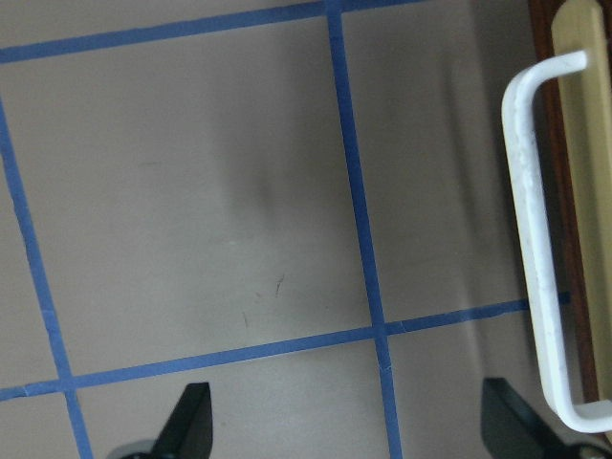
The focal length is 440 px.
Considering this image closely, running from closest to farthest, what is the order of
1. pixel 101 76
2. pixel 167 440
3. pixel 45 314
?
pixel 167 440, pixel 101 76, pixel 45 314

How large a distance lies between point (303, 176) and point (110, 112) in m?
0.15

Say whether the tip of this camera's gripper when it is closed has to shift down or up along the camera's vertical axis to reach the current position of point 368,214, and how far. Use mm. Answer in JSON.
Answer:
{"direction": "up", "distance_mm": 70}

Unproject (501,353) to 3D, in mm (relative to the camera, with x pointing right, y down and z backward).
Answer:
(159, 101, -366)

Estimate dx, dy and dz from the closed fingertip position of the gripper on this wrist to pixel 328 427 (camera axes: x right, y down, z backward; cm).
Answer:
(0.4, 10.6, -20.9)

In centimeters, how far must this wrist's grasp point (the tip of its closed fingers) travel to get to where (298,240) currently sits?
19.3

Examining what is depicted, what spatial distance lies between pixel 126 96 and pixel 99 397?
0.24m

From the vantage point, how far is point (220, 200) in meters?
0.34

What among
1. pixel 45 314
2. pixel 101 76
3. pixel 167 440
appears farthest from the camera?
pixel 45 314

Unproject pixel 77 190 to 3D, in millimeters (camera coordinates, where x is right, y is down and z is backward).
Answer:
(-173, -30, -333)

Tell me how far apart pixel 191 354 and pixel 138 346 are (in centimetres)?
4.2

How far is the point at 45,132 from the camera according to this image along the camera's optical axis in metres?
0.33

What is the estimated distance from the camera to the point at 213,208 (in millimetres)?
340

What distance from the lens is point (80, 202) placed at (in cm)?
33.5

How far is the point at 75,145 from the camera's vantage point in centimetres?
32.8

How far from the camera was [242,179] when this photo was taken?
338 millimetres

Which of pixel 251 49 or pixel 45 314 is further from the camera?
pixel 45 314

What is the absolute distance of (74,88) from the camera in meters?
0.32

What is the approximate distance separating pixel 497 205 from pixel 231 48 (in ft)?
0.77

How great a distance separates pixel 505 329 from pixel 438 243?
0.09 metres

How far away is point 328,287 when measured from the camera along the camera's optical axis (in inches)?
13.86

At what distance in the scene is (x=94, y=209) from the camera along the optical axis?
336 mm

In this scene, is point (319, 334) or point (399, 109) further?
point (319, 334)

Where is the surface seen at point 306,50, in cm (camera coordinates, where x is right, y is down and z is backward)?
(-0.2, -13.3, -32.5)

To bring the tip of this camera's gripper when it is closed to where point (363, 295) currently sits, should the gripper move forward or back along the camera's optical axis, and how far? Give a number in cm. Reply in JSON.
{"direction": "forward", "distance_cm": 19.4}

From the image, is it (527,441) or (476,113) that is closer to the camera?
(527,441)

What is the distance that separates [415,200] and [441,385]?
0.16m
